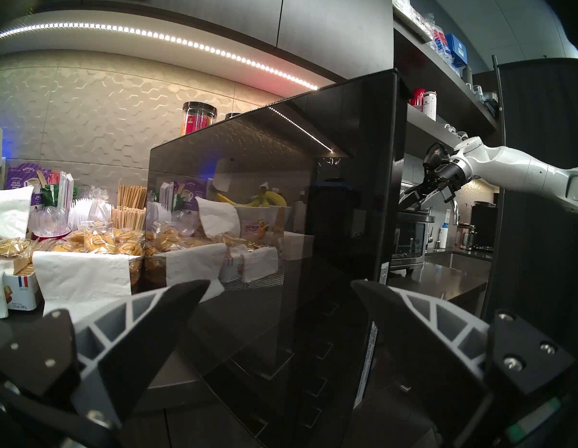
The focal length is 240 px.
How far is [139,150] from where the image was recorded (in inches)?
27.37

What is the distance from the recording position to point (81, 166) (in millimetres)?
605

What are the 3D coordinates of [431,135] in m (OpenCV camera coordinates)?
(0.665, -0.410, 1.025)

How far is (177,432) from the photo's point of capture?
0.27 m

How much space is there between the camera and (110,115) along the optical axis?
2.063 ft

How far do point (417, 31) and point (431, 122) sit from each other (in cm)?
41.0

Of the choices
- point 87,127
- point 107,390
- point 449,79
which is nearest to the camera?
point 107,390

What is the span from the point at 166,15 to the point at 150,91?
33.8cm

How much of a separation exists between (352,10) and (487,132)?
170.4cm

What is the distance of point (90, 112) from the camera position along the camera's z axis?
0.59 meters

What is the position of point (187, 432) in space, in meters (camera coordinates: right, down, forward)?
(-0.142, 0.296, 0.274)

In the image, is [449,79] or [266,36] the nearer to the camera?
[266,36]

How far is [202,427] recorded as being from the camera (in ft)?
0.93

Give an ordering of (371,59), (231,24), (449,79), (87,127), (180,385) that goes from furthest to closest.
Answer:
1. (449,79)
2. (371,59)
3. (87,127)
4. (231,24)
5. (180,385)

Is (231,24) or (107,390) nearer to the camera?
(107,390)

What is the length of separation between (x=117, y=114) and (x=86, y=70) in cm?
18.2

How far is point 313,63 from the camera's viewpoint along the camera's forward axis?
0.58 meters

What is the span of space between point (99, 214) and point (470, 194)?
2.71m

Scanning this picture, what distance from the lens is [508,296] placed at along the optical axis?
0.79 m

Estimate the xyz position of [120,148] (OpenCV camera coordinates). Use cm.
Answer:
(-53.0, -23.7, 66.3)

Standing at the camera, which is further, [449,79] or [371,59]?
[449,79]

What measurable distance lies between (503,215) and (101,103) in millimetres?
1468

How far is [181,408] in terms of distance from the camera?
0.27 meters
